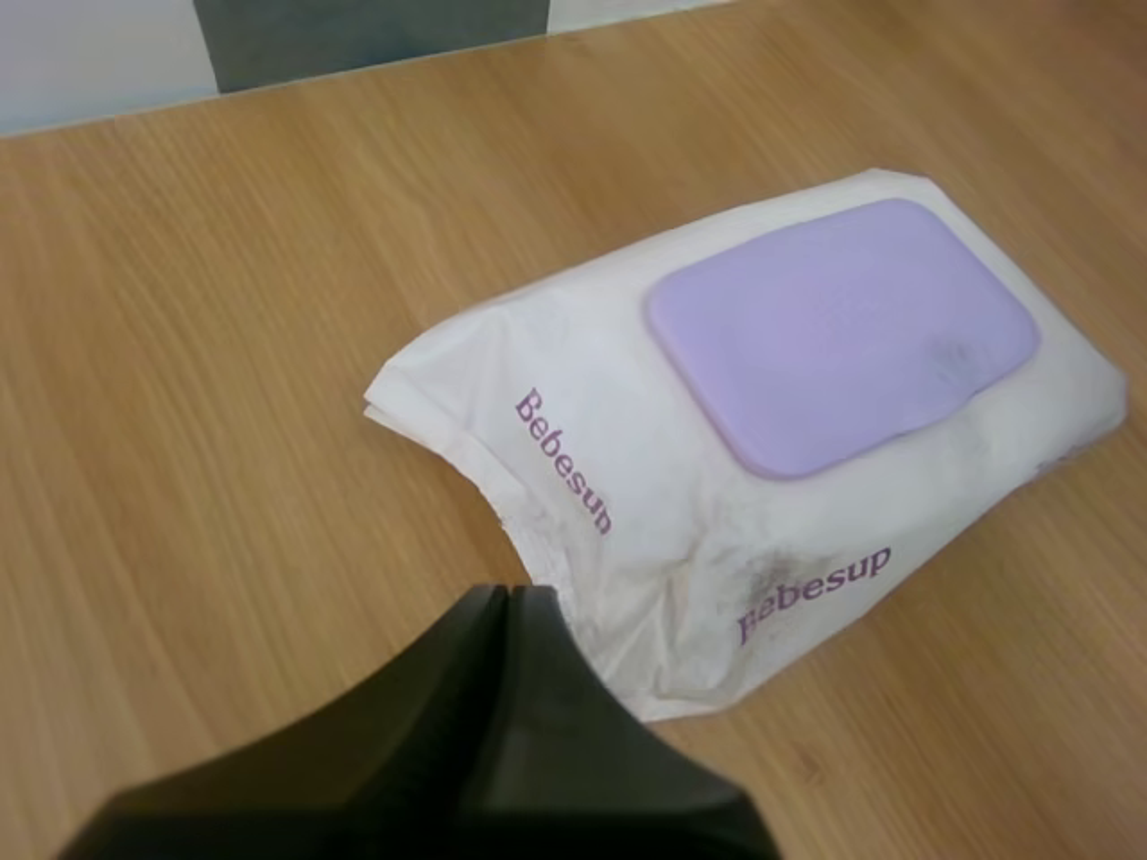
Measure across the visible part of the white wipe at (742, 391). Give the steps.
Real size ~ 12.1 cm
Opposite edges: (634, 246), (890, 589)
Apparent size = sqrt((890 - 634)**2 + (589 - 246)**2) = 428 px
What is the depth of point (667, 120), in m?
0.334
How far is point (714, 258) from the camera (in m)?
0.198
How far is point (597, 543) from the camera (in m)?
0.176
